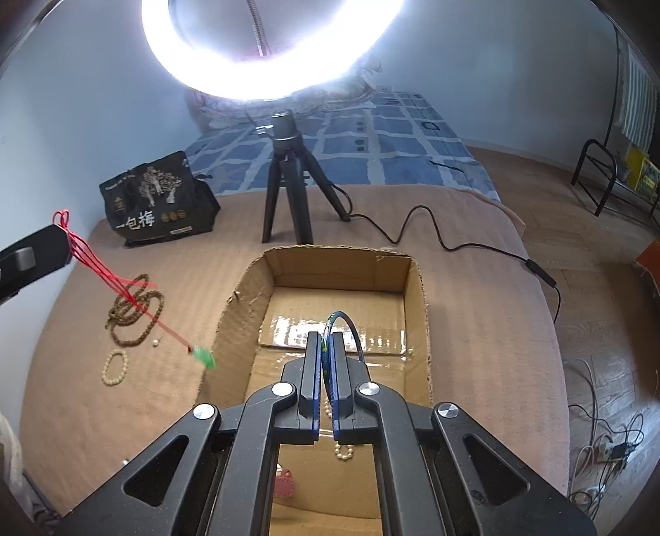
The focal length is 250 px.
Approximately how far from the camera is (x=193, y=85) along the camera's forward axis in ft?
0.590

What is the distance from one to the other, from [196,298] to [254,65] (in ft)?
0.952

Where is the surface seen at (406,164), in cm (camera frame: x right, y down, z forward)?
(18.0, -23.8, 49.5)

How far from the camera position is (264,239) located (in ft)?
1.208

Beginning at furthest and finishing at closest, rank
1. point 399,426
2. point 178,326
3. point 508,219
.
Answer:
1. point 508,219
2. point 178,326
3. point 399,426

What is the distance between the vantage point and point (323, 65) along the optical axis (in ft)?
0.492

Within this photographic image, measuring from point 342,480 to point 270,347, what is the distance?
152 millimetres

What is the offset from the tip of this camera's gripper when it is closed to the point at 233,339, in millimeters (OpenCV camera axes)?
(-87, 25, 95)

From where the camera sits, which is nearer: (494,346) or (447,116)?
(494,346)

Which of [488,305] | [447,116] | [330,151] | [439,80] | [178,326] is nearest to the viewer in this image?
[488,305]

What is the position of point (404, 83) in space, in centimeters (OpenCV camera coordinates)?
(43.4, -102.5, 103.2)

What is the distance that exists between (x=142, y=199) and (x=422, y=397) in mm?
496

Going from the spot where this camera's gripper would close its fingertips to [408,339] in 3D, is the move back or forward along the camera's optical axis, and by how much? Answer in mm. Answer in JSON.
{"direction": "forward", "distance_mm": 101}

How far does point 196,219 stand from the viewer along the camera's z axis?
0.380m

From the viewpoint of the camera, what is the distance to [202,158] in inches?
27.25

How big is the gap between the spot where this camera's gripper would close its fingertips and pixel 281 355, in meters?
0.136

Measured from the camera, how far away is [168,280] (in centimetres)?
34.6

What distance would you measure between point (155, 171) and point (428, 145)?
621 millimetres

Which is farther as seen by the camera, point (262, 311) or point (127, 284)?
point (127, 284)

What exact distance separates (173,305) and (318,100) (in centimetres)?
87.5

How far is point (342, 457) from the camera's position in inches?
6.92

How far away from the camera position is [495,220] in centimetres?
34.8

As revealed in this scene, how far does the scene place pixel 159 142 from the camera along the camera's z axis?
0.694 meters

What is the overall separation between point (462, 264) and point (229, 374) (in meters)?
0.302

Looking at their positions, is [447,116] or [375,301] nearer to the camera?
[375,301]

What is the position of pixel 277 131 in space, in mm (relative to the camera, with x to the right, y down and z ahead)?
(-46, -141, 221)

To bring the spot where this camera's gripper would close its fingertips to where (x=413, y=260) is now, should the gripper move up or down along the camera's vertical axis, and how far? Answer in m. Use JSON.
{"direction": "up", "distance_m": 0.050}
